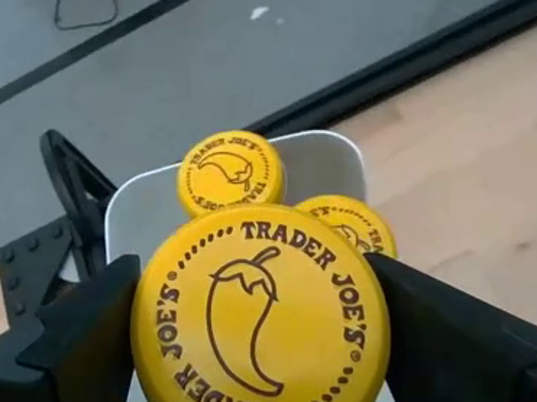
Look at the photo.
[request] how far do I still have to push forward to be even with the yellow-lidded jar at [346, 211]
[reply] around 72mm
[request] Tell me the sideways distance I'd have to cover to line up with the yellow-lidded jar at [346, 211].
[reply] right 45mm
[request] The yellow lid at [259, 331] — depth?
[reply] around 83mm
